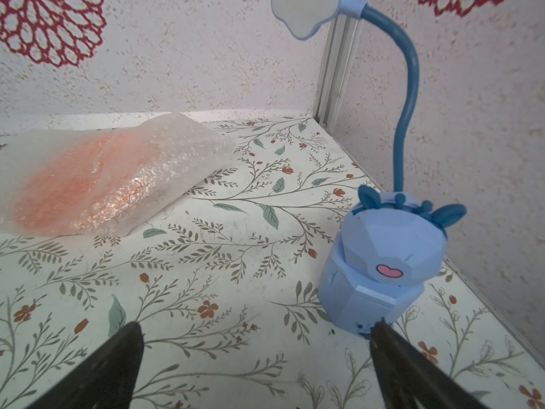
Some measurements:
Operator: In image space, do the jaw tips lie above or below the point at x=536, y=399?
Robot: In the photo, the jaw tips are above the point at x=536, y=399.
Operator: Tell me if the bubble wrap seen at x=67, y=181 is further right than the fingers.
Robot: No
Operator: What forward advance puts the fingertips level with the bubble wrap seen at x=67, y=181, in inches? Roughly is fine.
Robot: 6 inches or so.
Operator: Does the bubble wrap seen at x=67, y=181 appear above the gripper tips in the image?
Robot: Yes.
